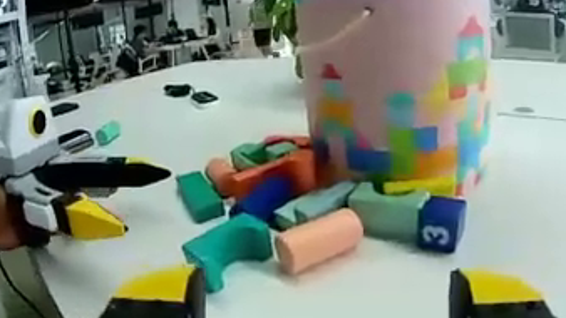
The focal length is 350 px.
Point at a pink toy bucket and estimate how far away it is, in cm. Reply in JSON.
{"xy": [392, 41], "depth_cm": 25.9}
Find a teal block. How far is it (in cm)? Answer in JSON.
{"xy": [389, 216], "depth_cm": 25.6}
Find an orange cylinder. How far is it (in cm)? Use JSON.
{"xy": [307, 245], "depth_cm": 22.5}
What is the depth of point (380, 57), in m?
0.265
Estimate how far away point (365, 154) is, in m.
0.296
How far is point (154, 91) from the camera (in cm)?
103.5
